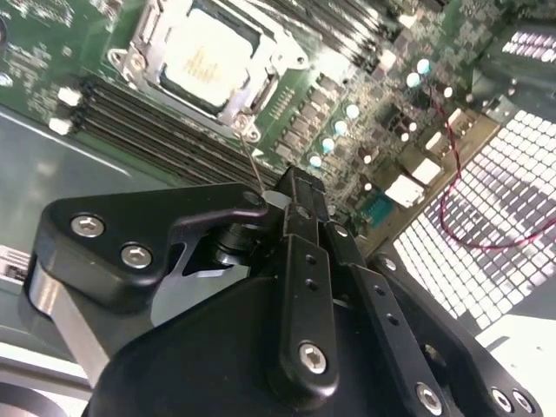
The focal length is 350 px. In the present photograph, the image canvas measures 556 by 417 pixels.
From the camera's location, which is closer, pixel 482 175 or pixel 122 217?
pixel 122 217

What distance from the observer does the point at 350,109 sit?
0.222m

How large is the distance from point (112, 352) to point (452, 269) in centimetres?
18.3

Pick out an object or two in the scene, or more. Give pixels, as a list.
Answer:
- thin red wire (443,211)

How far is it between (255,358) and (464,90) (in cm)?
23.0

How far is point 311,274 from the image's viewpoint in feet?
0.292

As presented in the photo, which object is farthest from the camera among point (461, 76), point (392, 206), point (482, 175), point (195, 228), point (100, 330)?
point (392, 206)

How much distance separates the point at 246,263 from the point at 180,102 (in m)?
0.142

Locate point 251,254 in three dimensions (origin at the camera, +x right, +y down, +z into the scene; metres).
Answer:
(-0.009, 0.017, 0.117)

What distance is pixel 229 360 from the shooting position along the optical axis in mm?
64

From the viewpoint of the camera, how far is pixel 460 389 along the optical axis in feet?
0.276

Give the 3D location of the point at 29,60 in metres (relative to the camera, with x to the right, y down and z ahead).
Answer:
(-0.147, -0.087, 0.202)

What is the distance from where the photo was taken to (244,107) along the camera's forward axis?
219 millimetres

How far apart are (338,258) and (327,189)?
15.6 centimetres

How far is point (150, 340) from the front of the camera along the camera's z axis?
6.2 centimetres

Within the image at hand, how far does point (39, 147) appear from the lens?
0.216 metres

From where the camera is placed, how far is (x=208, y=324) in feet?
0.229

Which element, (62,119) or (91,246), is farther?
(62,119)
